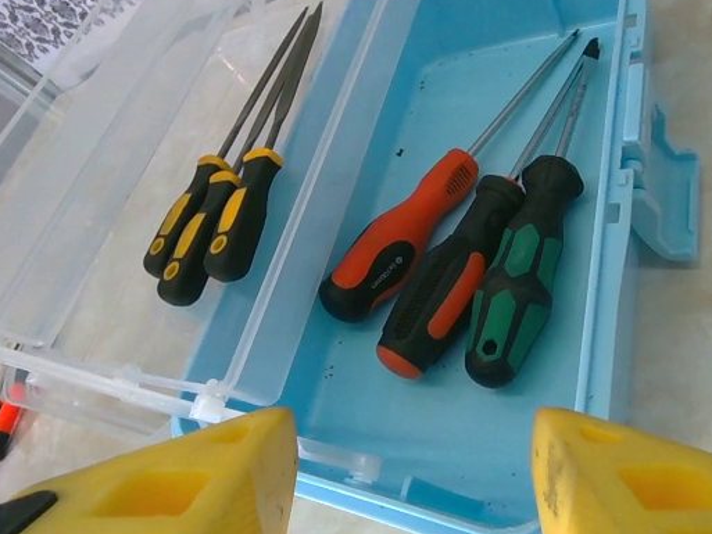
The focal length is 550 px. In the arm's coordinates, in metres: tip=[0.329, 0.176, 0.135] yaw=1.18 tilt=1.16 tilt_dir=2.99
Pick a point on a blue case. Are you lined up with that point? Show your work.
Blue case: at (487, 64)
Going straight down, the gripper lands at: (592, 529)
Offset right in the picture: about -0.009 m
Offset up in the picture: about 0.244 m
Picture right, in the arm's axes = (cos(yaw), sin(yaw)) = (cos(1.18), sin(1.18)) = (0.381, 0.925)
Picture up, in the arm's axes = (-sin(yaw), cos(yaw)) = (-0.925, 0.381)
Move = offset right * picture right + offset up * picture up = -0.009 * (0.381, 0.925) + 0.244 * (-0.925, 0.381) = (-0.229, 0.085) m
New position = tip + move = (0.329, 0.176) + (-0.229, 0.085) = (0.100, 0.261) m
Distance to move = sqrt((-0.229)^2 + 0.085^2) = 0.244 m
Lined up (within 0.02 m)? 0.244 >= 0.02, so no
